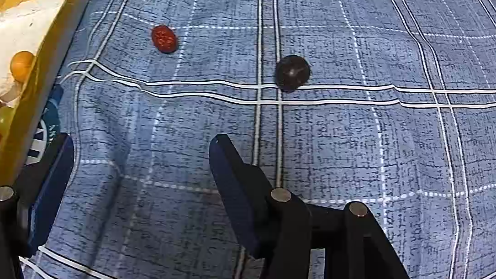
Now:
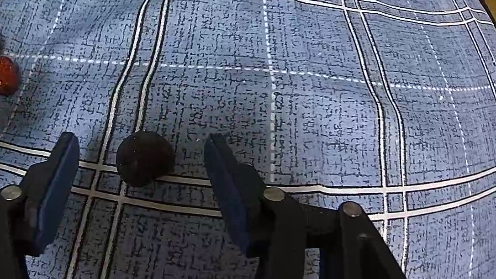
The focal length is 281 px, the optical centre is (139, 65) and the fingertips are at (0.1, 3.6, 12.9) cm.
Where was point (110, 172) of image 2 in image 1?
[268, 88]
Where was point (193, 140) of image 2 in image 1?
[314, 66]
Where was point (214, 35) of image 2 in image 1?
[310, 9]
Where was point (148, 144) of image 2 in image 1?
[297, 61]
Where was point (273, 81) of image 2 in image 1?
[353, 30]
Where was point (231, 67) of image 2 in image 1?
[325, 25]
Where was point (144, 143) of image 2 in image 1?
[294, 60]
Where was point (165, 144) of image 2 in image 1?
[304, 61]
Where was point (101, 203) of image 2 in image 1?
[267, 107]
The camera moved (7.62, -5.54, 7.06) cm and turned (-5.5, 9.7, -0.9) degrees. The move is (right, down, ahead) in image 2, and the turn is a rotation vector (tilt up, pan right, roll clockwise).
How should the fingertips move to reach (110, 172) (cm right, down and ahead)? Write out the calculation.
Match in image 1: (268, 88)
Lens distortion: large, but it mostly cancels out here
With the camera's turn undone = (268, 88) rotated by (5.5, -9.7, 0.9) degrees = (214, 62)
Disparity in y = 62 - 172 = -110 px
Pixels from centre = 62 - 65 = -3 px
Depth = (focal length * move down - pixels from centre * move ahead) / disparity = (281 * (-5.54) - (-3) * 7.06) / (-110) = (-1556.74 - (-21.18)) / (-110) = -1535.56 / (-110) = 14.0 cm
Right of the camera ~ -1.6 cm
Down from the camera ~ 5.7 cm
From the fingertips = (right, down, depth) - fingertips = (-1.6, 5.7, 14.0) - (0.1, 3.6, 12.9) = (-1.7, 2.1, 1.1) cm
Would the fingertips close on that exact spot? no
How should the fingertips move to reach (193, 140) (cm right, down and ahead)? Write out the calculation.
Match in image 1: (314, 66)
Lens distortion: large, but it mostly cancels out here
With the camera's turn undone = (314, 66) rotated by (5.5, -9.7, 0.9) degrees = (254, 42)
Disparity in y = 42 - 140 = -98 px
Pixels from centre = 42 - 65 = -23 px
Depth = (focal length * move down - pixels from centre * move ahead) / disparity = (281 * (-5.54) - (-23) * 7.06) / (-98) = (-1556.74 - (-162.38)) / (-98) = -1394.36 / (-98) = 14.2 cm
Right of the camera ~ 2.9 cm
Down from the camera ~ 4.0 cm
From the fingertips = (right, down, depth) - fingertips = (2.9, 4.0, 14.2) - (0.1, 3.6, 12.9) = (2.8, 0.4, 1.3) cm
Would the fingertips close on that exact spot? maybe
